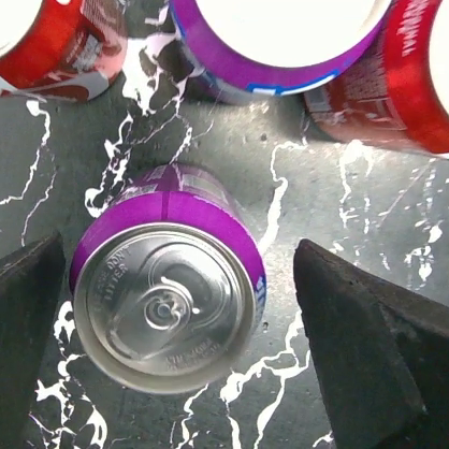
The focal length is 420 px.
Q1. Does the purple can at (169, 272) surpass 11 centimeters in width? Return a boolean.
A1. False

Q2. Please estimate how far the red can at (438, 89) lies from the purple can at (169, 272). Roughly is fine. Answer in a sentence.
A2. Going straight from the red can at (438, 89) to the purple can at (169, 272) covers 9 centimeters.

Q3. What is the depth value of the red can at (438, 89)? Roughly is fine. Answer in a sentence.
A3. Along the camera's viewing axis, the red can at (438, 89) is 11 centimeters out.

